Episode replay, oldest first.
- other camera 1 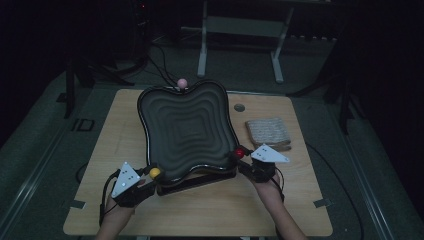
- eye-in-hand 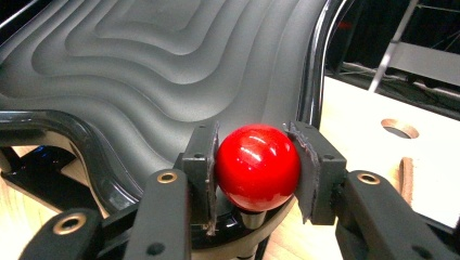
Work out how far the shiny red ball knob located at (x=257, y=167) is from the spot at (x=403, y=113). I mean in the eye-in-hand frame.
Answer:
404 millimetres
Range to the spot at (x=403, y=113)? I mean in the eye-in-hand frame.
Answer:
378 millimetres
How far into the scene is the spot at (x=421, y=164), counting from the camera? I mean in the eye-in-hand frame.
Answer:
288 millimetres
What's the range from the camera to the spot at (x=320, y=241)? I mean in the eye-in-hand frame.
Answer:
208 millimetres
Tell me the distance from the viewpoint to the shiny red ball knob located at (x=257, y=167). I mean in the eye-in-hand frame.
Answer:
80 millimetres
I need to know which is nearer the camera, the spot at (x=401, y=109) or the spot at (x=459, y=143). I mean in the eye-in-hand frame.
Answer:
The spot at (x=459, y=143)
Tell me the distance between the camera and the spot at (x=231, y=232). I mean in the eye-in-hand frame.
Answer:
87 millimetres
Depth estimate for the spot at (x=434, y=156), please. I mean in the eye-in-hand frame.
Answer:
301 millimetres
